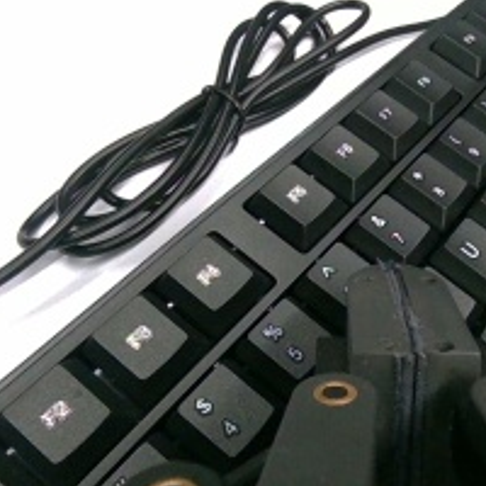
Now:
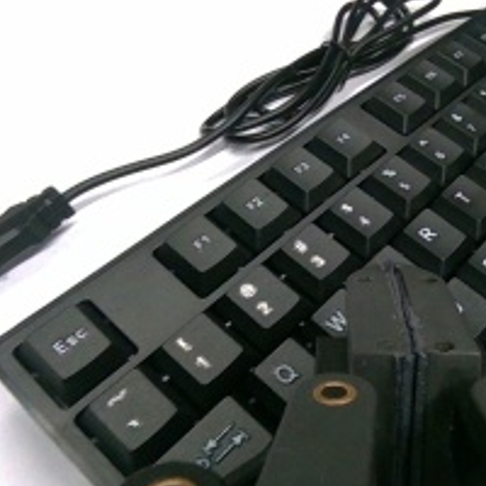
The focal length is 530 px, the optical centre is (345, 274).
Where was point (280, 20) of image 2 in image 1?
[158, 41]
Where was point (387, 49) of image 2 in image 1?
[299, 87]
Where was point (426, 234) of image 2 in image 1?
hidden
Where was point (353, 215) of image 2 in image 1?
[216, 414]
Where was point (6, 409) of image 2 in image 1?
out of view
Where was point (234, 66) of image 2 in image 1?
[86, 119]
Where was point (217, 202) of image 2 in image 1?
[9, 401]
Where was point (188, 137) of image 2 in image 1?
[7, 241]
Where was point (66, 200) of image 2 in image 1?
out of view
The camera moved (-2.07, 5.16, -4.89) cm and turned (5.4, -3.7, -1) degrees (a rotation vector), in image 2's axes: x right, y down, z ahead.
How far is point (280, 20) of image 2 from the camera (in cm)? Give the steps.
Match in image 1: (158, 41)
Lens distortion: small
Corrected for the turn = (158, 41) rotated by (-5.4, 3.7, 1) degrees = (205, 100)
Shift in y = 100 - 20 = 80 px
Pixels from centre = 100 - 274 = -174 px
Depth = (focal length · move down - pixels from centre · move ahead) / shift = (530 · 5.16 - (-174) · (-4.89)) / 80 = (2734.8 - 850.86) / 80 = 1883.94 / 80 = 23.5 cm
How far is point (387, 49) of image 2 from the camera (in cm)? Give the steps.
Match in image 1: (299, 87)
Lens distortion: small
Corrected for the turn = (299, 87) rotated by (-5.4, 3.7, 1) degrees = (337, 142)
Shift in y = 142 - 49 = 93 px
Pixels from centre = 142 - 274 = -132 px
Depth = (focal length · move down - pixels from centre · move ahead) / shift = (530 · 5.16 - (-132) · (-4.89)) / 93 = (2734.8 - 645.48) / 93 = 2089.32 / 93 = 22.5 cm
